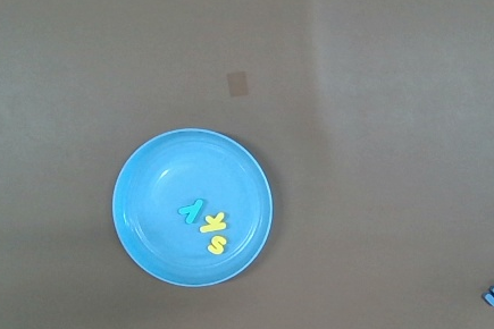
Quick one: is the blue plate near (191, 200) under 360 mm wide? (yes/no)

Yes

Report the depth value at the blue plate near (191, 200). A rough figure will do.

22 in

